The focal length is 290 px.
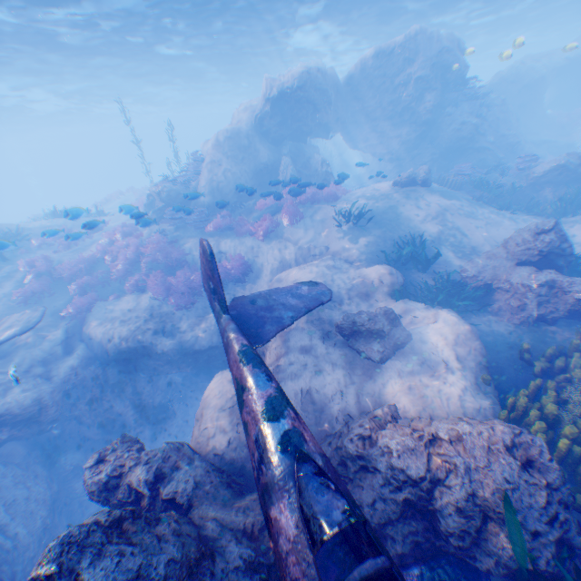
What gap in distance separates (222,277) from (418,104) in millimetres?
16682

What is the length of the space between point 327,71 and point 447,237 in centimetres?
1304

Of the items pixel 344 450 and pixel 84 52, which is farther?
pixel 84 52

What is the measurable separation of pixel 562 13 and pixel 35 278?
51362 millimetres

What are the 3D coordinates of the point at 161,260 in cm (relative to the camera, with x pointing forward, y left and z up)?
(1456, 648, 148)

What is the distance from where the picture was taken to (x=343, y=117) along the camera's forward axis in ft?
66.5

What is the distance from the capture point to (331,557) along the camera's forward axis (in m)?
3.39

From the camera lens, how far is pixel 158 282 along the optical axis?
13.4 meters

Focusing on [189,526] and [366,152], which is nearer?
[189,526]

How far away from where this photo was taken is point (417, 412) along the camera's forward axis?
16.8 feet

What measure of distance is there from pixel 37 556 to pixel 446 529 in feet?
34.7

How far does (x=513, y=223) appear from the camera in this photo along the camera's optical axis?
512 inches

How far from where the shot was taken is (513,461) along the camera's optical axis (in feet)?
12.0

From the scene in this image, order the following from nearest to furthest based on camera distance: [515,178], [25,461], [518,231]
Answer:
1. [518,231]
2. [25,461]
3. [515,178]

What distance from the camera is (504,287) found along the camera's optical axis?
833 centimetres

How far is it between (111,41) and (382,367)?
88.8 feet

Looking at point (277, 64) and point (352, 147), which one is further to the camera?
point (277, 64)

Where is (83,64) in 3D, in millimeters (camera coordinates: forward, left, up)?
(23438, 16736, 18201)

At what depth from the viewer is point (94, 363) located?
11.7 metres

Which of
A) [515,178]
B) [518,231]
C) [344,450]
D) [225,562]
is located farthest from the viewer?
[515,178]

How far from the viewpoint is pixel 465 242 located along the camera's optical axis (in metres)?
11.5

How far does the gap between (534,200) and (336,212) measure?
10.9 m

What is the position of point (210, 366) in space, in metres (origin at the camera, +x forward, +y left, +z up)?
(12.98, 3.59, -3.39)
